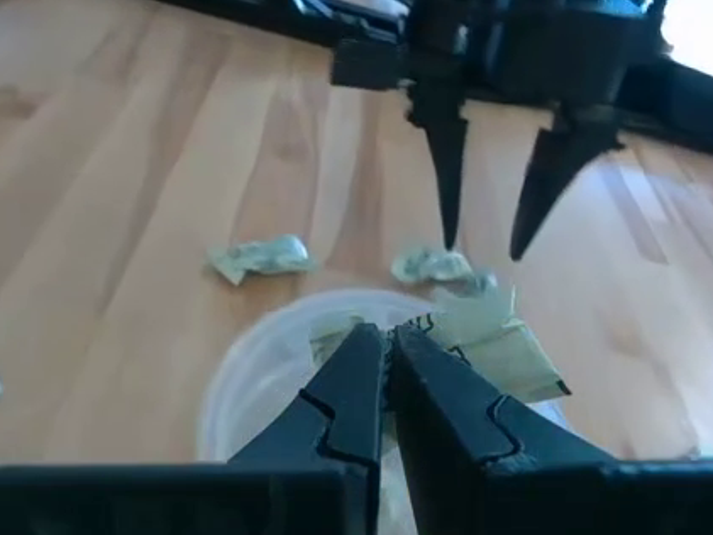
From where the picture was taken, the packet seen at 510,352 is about 11cm away.
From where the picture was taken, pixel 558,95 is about 21cm away.
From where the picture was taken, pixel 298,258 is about 30cm away.
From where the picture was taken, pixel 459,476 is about 7cm away.
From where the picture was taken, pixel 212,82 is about 41cm away.
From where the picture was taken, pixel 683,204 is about 48cm away.
